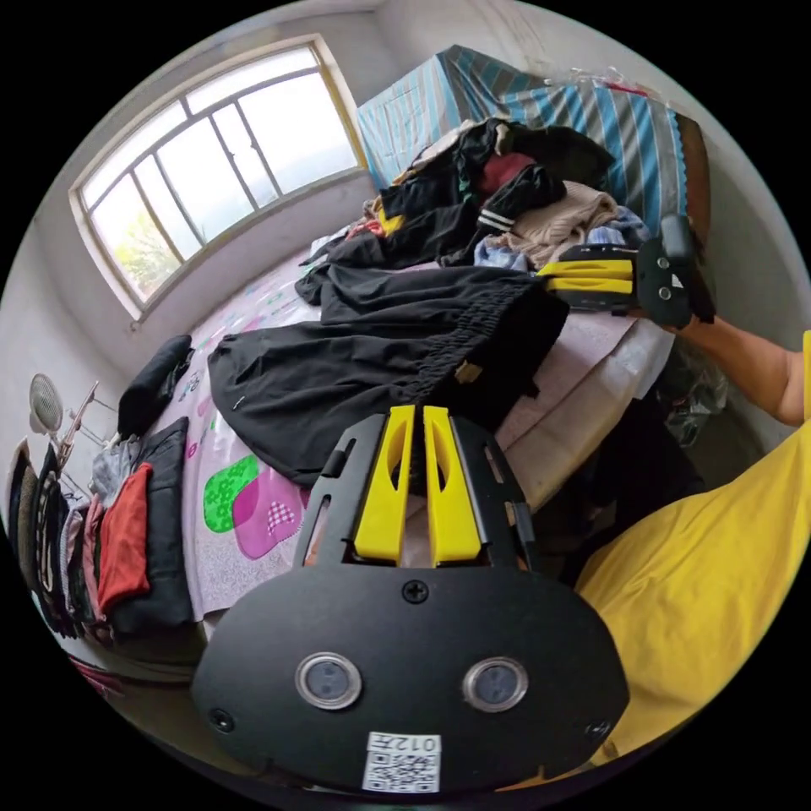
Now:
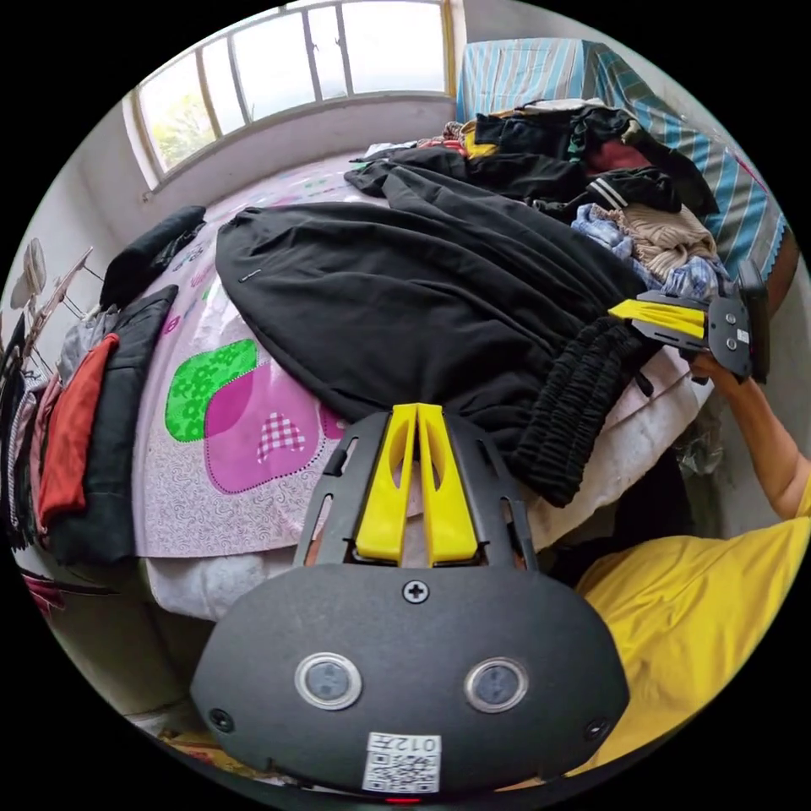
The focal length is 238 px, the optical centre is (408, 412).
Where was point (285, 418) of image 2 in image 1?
[281, 503]
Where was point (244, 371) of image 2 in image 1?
[252, 478]
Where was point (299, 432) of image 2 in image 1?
[290, 510]
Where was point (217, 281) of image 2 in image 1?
[217, 411]
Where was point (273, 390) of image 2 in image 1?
[272, 487]
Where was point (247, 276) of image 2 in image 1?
[236, 404]
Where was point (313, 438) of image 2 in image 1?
[299, 513]
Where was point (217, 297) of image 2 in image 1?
[221, 425]
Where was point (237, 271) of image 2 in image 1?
[229, 400]
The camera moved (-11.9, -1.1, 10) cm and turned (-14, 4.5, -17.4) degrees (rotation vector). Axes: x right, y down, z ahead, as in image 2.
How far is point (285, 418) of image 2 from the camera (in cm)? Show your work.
Match in image 1: (281, 503)
Lens distortion: too large to triangulate
Depth by eye ≈ 22.1 cm
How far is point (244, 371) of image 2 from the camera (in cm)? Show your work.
Match in image 1: (252, 478)
Lens distortion: too large to triangulate
Depth by eye ≈ 25.5 cm
